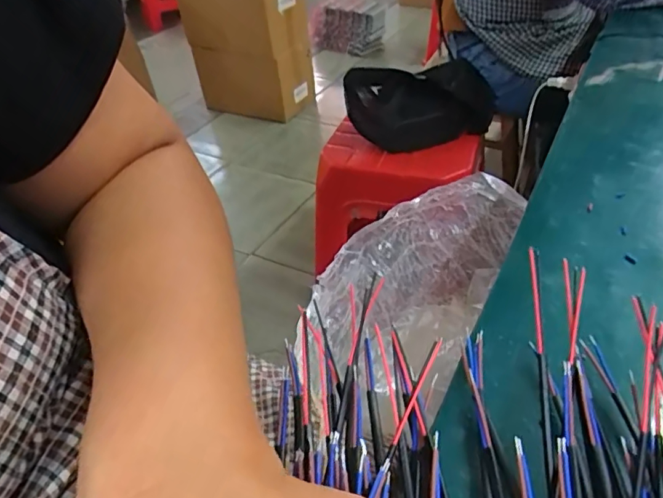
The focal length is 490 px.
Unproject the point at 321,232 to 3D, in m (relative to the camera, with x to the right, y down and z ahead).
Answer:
(-0.019, -0.032, 0.979)

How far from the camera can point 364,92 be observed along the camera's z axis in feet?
2.82

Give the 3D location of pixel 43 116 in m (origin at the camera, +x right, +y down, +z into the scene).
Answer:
(-0.111, -0.052, 0.200)

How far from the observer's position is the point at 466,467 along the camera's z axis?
8.85 inches

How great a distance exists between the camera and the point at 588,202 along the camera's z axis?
1.210 ft

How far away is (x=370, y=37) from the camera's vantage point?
2.52 meters

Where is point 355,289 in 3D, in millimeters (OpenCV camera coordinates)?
(32, 53, 643)

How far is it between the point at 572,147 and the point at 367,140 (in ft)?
1.68

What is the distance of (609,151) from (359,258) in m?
0.32

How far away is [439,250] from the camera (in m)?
0.65

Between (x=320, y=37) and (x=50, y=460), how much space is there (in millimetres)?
2736

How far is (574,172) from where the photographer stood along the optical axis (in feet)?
1.30

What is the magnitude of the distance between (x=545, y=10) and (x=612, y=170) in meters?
0.71

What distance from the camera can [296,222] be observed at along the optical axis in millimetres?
1511

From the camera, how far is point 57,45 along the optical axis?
0.640ft

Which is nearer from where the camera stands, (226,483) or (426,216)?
(226,483)

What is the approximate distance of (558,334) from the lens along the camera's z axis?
27.2 cm

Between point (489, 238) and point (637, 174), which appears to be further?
point (489, 238)

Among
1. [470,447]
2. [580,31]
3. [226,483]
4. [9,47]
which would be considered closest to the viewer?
[226,483]

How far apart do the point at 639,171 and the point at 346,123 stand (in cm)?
63.8

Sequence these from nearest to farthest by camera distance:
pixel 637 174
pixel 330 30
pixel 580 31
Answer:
pixel 637 174 → pixel 580 31 → pixel 330 30

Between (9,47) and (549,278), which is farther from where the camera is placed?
(549,278)

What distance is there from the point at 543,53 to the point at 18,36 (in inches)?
39.92
